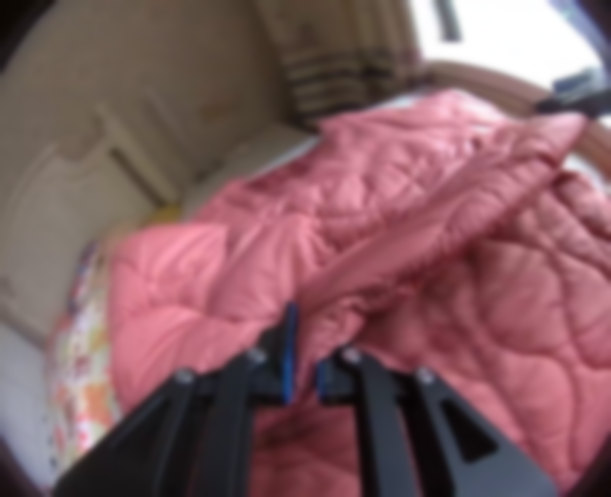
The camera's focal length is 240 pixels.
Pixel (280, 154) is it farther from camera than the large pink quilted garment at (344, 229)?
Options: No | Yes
Yes
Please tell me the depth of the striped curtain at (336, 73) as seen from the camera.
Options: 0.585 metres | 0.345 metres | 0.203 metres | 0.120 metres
0.585 metres
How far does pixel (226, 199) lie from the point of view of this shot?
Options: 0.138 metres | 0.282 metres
0.282 metres
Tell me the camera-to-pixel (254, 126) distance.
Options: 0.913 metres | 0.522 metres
0.913 metres
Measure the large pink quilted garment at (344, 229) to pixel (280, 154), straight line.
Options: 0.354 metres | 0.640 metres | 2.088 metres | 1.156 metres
0.640 metres
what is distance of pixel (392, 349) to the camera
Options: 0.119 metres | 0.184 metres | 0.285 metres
0.119 metres
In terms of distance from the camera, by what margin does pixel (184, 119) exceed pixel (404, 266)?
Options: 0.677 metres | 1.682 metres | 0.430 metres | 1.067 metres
0.677 metres
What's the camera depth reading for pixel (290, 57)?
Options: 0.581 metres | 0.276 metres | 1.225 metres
0.581 metres
